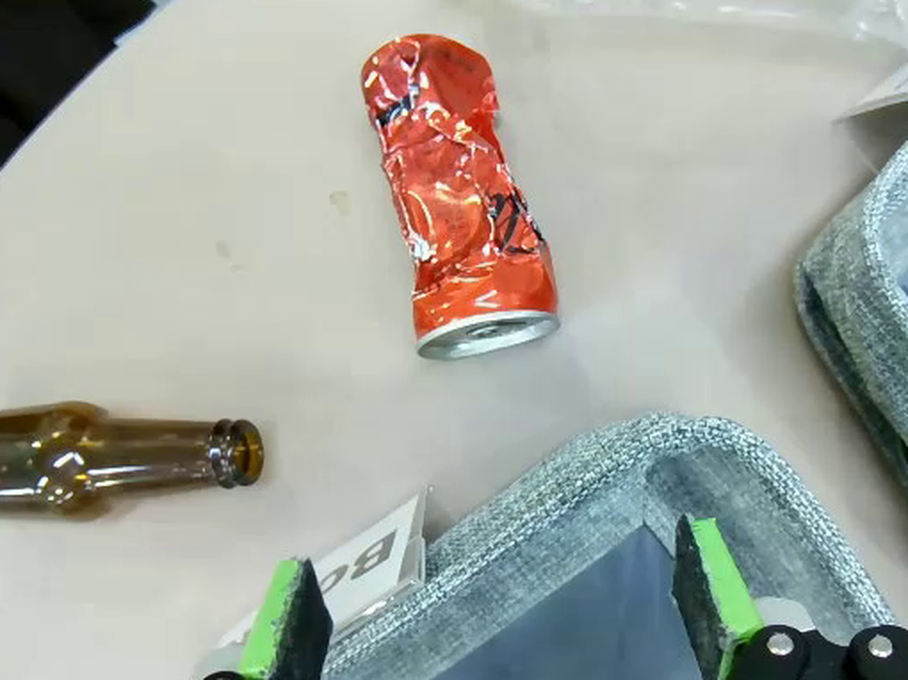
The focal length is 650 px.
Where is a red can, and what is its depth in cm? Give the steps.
Pixel: (454, 198)
Opposite edges: (394, 205), (511, 180)
Span in pixels = √((511 - 394)² + (205 - 180)²) = 120 px
Physical span ≈ 4.3 cm
Depth = focal length × physical span / span in pixels = 650 × 4.3 / 120 = 23.3 cm
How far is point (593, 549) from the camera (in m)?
0.235
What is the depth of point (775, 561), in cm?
18.6
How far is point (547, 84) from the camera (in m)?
0.260
